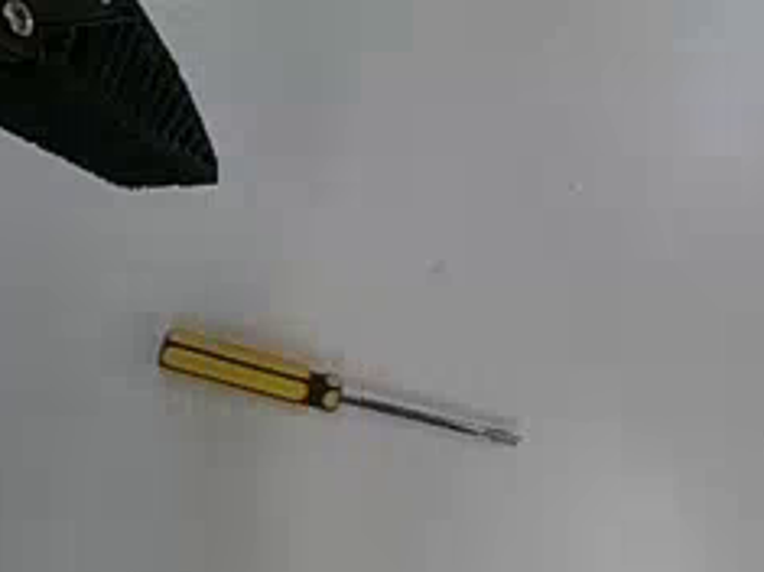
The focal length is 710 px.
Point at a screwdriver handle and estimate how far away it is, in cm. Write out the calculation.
Position in the image: (196, 355)
Opposite edges: (164, 347), (343, 395)
Size in the image = √((343 - 164)² + (395 - 347)²) = 185 px
Real size ≈ 7.8 cm
Depth = focal length × real size / size in the image = 710 × 7.8 / 185 = 29.9 cm
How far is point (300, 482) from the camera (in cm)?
34.5
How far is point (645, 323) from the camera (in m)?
0.40
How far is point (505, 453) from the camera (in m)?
0.39
